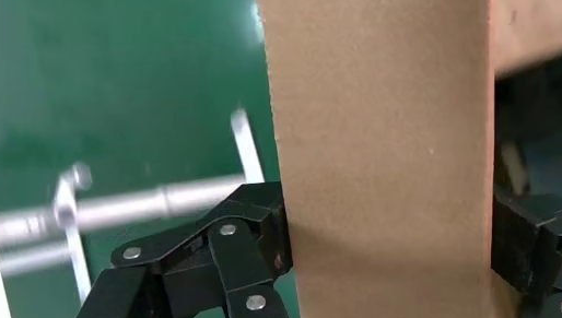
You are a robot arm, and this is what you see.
What distance is pixel [453, 132] from the camera at in mm?
Answer: 111 millimeters
What is the depth value of pixel [448, 159] in mm?
Answer: 114 millimeters
Checking: how far is pixel [418, 47] from my camera right now in mm?
Answer: 107 millimeters
If I'm looking through this camera, how far away is pixel [388, 222] in mm?
Answer: 125 millimeters
What's the depth of pixel [458, 282] in this frame in mm?
Answer: 126 millimeters
What's the length of the vector from pixel [404, 173] to pixel [391, 246] in mm?
Answer: 22 millimeters
Tell me the distance from the viewpoint to pixel [391, 246]. Answer in mm.
Answer: 128 millimeters
